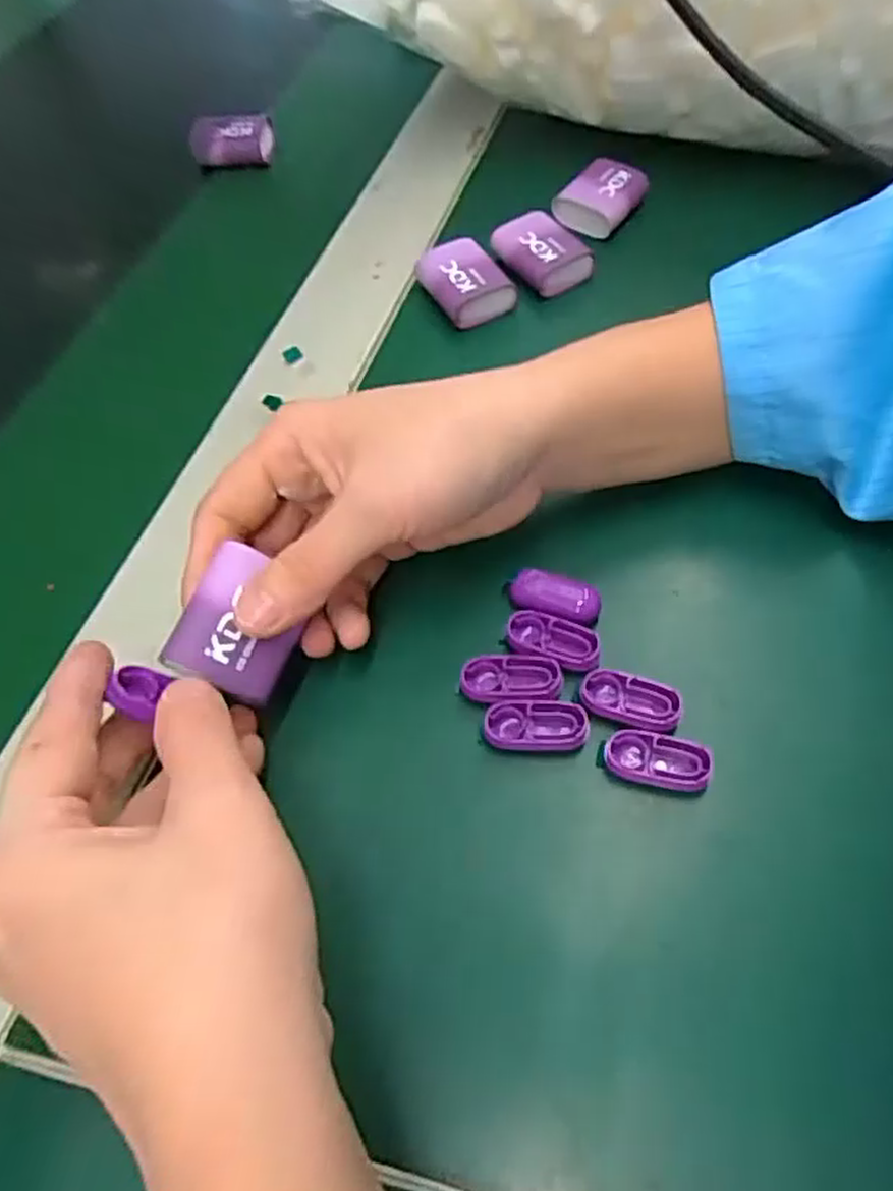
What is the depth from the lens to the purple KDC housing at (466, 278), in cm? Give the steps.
Opposite edges: (436, 246), (495, 319)
True span across the view ≈ 4.4 cm
Apparent span = √((495 - 436)² + (319 - 246)²) = 94 px
Focal length ≈ 760 px
Distance from the camera = focal length × true span / apparent span = 760 × 4.4 / 94 = 35.6 cm
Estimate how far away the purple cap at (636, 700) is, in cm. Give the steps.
Opposite edges: (579, 688), (682, 715)
True span across the view ≈ 3.6 cm
Apparent span = √((682 - 579)² + (715 - 688)²) = 106 px
Distance from the camera = focal length × true span / apparent span = 760 × 3.6 / 106 = 25.8 cm
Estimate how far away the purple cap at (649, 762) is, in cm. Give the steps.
Opposite edges: (601, 750), (713, 771)
True span across the view ≈ 3.6 cm
Apparent span = √((713 - 601)² + (771 - 750)²) = 114 px
Distance from the camera = focal length × true span / apparent span = 760 × 3.6 / 114 = 24.0 cm
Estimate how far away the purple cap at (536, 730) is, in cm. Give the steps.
Opposite edges: (482, 726), (589, 728)
True span across the view ≈ 3.5 cm
Apparent span = √((589 - 482)² + (728 - 726)²) = 107 px
Distance from the camera = focal length × true span / apparent span = 760 × 3.5 / 107 = 24.9 cm
